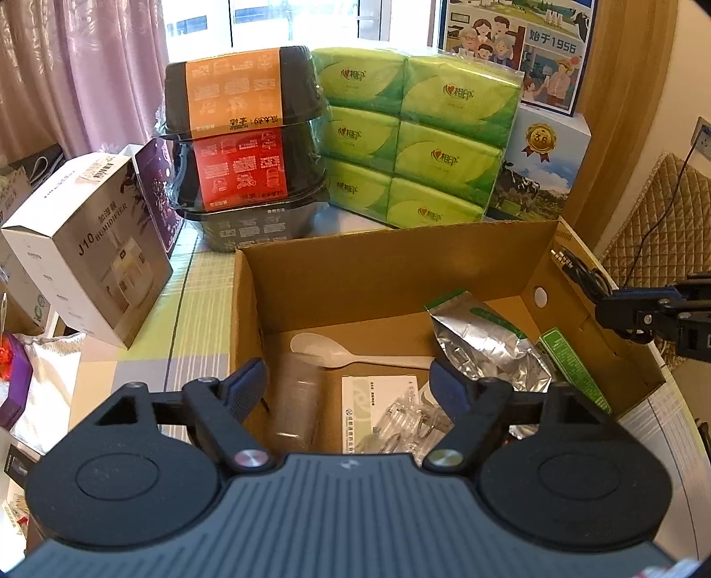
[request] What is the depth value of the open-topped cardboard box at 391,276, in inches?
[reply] 12.4in
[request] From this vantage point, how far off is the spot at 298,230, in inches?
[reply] 16.7in
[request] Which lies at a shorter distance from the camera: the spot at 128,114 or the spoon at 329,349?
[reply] The spoon at 329,349
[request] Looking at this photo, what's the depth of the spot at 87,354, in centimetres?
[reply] 30.7cm
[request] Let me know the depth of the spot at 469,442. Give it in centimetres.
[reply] 6.4cm
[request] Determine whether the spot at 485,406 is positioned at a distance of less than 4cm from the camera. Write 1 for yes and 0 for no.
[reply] 0
